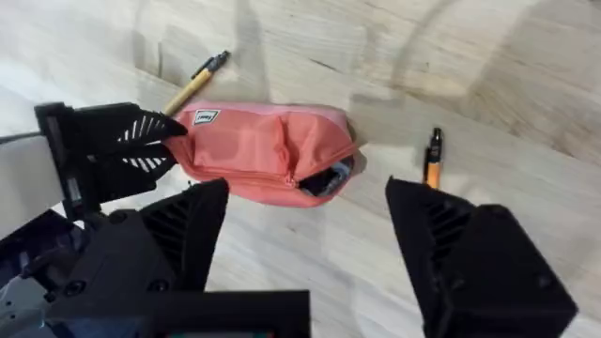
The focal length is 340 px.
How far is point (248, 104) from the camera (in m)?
0.388
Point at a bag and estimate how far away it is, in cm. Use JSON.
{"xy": [278, 148], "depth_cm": 32.3}
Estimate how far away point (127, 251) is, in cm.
11.9
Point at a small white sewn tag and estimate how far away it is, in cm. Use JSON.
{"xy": [205, 116], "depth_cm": 37.4}
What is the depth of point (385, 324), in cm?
43.5
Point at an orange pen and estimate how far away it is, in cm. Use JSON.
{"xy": [433, 162], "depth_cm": 33.0}
